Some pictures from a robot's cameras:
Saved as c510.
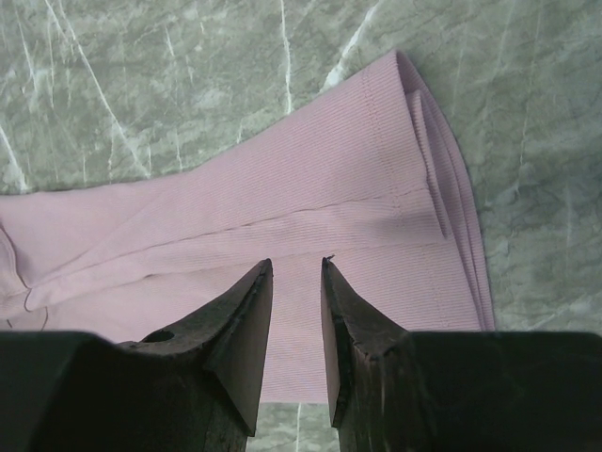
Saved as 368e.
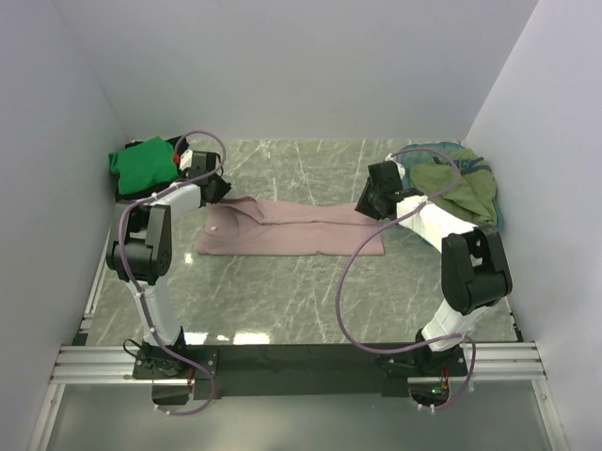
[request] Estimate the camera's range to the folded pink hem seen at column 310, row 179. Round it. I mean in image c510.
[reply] 0.20 m.
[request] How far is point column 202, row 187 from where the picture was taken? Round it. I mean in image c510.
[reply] 0.22 m.
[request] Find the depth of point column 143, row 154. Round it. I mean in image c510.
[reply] 0.25 m.
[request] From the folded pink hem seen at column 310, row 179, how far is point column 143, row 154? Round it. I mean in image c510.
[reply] 0.12 m.
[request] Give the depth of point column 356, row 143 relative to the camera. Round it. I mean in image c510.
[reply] 0.18 m.
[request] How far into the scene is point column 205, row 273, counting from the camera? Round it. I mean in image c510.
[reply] 0.25 m.
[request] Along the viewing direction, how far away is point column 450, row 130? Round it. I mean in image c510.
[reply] 0.18 m.
